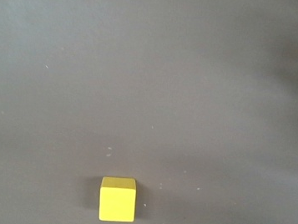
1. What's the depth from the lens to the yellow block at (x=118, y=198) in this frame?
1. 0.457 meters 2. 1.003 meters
1. 0.457 meters
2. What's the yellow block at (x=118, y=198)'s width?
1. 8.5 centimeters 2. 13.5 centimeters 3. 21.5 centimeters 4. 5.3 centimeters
4. 5.3 centimeters
